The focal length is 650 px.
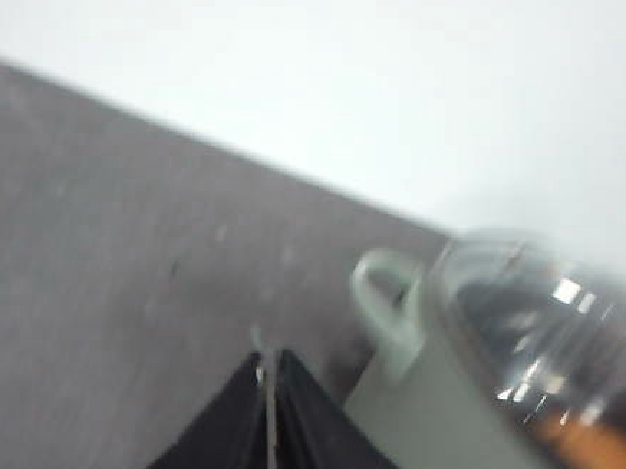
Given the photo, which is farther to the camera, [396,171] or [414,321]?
[396,171]

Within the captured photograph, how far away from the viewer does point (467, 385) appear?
0.273 meters

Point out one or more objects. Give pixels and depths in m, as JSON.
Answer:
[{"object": "potato", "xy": [623, 461], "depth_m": 0.334}]

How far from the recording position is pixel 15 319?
0.386 metres

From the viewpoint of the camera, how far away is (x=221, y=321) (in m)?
0.468

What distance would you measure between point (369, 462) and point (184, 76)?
68.2cm

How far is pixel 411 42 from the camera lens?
705 millimetres

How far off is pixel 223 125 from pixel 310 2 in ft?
0.558

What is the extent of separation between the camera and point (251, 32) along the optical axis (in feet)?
2.290

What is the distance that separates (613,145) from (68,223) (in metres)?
0.615

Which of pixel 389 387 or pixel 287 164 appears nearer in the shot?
pixel 389 387

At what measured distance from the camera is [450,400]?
0.916 ft

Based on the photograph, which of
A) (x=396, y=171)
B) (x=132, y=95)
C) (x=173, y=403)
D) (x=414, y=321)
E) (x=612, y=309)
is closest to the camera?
(x=414, y=321)

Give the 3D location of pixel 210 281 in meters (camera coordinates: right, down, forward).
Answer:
(-0.080, 0.037, 0.508)

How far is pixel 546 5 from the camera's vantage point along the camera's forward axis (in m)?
0.690

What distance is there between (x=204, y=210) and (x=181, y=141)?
159mm

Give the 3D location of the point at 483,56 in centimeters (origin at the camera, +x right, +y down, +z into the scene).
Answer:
(18.5, -19.4, 71.7)

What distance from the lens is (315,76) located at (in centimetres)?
72.3
